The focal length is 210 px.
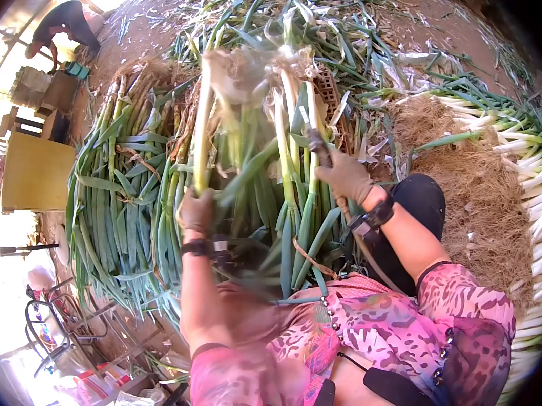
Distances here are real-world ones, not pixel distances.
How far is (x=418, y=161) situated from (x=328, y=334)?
2.830 feet

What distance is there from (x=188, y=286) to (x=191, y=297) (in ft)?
0.07

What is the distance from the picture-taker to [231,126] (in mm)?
576

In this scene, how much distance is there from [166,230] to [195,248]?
23.9 centimetres

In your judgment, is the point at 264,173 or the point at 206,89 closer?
the point at 206,89

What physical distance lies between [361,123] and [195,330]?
960 millimetres

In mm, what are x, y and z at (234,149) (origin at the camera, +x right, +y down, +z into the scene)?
(-104, -155, 589)

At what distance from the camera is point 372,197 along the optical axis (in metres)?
0.35

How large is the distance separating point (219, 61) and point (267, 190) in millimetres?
422

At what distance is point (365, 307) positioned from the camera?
0.842ft

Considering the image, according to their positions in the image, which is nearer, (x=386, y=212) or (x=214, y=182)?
(x=386, y=212)

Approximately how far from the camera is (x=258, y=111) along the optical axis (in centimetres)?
61.5

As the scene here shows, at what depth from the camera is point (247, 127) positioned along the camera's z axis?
0.63 m

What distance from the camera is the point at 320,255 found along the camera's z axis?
618 millimetres

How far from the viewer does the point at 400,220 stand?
0.33 m

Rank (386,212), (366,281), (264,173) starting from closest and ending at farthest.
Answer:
(386,212) < (366,281) < (264,173)

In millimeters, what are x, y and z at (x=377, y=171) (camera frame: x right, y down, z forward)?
(472, -139, 829)

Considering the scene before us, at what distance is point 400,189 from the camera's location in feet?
1.42

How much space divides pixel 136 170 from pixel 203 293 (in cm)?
46.5

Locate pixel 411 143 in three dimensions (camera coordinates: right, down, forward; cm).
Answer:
(63.0, -26.5, 75.1)

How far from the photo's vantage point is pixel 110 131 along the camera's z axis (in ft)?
1.78

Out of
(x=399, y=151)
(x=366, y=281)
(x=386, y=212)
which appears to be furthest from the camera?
(x=399, y=151)

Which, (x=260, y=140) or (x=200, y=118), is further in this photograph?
(x=260, y=140)
